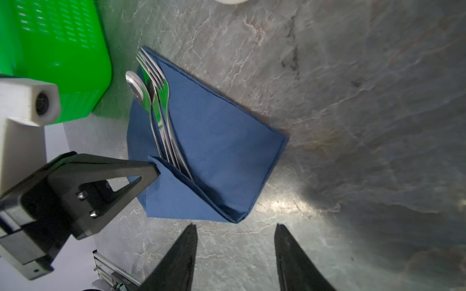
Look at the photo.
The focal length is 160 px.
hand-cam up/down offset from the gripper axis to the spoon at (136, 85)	5 centimetres up
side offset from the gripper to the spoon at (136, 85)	11 centimetres left
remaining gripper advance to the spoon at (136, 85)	14 centimetres
